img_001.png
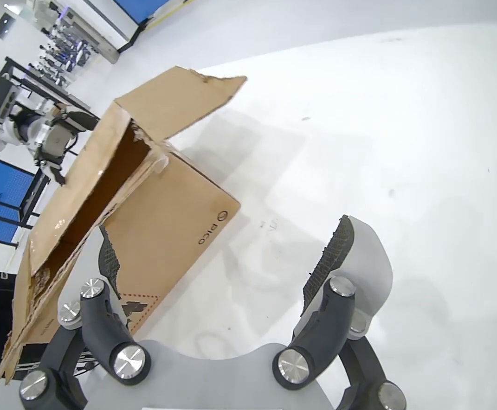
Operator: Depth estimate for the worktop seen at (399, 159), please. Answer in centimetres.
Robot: roughly 25.7 centimeters
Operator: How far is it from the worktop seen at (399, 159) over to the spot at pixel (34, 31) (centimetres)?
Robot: roughly 630.5 centimeters
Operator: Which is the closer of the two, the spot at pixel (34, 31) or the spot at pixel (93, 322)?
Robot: the spot at pixel (93, 322)
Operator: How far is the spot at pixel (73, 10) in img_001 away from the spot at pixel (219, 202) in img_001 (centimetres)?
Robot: roughly 495.9 centimeters
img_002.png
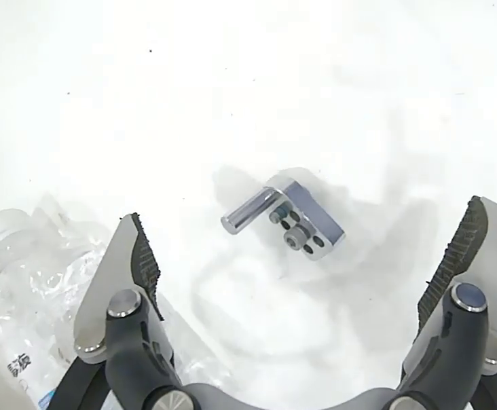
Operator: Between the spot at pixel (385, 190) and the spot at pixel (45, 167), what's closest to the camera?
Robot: the spot at pixel (385, 190)
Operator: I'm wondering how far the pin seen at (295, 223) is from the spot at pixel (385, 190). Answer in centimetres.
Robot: roughly 4.5 centimeters
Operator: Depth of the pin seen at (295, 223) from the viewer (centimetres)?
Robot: roughly 14.6 centimeters
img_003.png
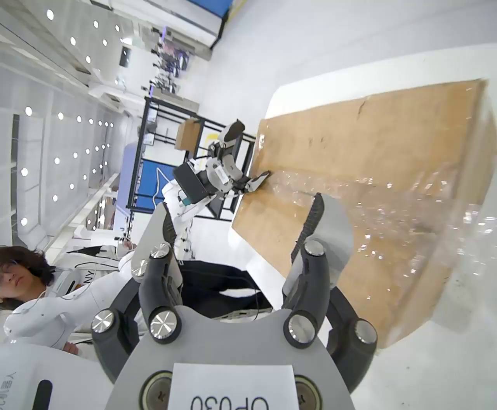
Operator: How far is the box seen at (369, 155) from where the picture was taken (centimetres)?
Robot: roughly 18.0 centimeters
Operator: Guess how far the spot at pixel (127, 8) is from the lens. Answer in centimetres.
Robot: roughly 304.6 centimeters
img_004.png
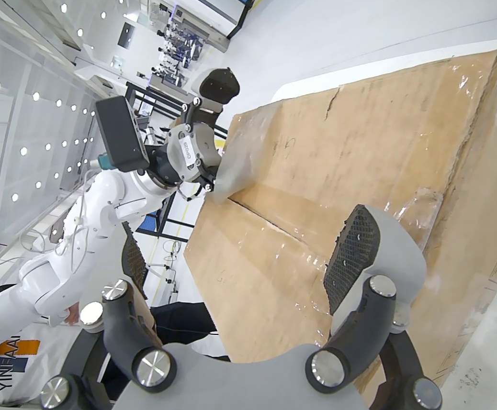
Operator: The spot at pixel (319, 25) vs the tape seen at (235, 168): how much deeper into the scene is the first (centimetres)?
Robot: roughly 151.2 centimeters
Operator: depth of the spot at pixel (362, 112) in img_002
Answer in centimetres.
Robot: roughly 14.1 centimeters
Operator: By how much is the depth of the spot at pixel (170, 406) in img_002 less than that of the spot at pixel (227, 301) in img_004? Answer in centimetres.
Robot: 13.9 centimeters
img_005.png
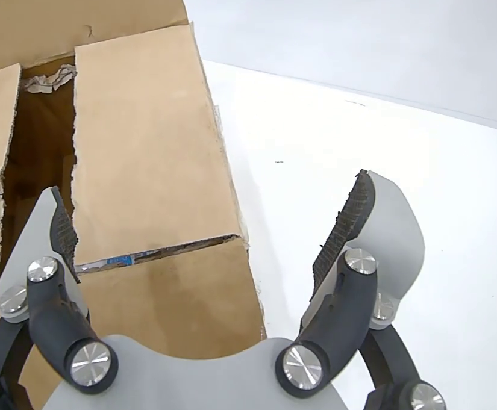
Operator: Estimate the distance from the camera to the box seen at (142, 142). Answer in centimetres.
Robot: roughly 22.4 centimeters
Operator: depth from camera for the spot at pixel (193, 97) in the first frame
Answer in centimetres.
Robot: roughly 28.4 centimeters
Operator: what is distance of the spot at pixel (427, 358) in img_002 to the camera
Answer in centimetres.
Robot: roughly 6.2 centimeters
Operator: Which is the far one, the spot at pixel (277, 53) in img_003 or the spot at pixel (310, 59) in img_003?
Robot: the spot at pixel (277, 53) in img_003
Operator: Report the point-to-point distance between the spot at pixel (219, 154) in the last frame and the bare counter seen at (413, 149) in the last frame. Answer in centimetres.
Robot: roughly 30.5 centimeters
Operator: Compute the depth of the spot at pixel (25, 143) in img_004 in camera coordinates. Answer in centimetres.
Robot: roughly 476.1 centimeters
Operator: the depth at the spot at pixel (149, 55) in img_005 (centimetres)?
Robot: roughly 26.2 centimeters
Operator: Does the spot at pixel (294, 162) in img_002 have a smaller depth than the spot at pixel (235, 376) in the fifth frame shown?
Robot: no
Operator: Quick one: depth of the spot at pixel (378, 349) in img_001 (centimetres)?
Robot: roughly 20.0 centimeters
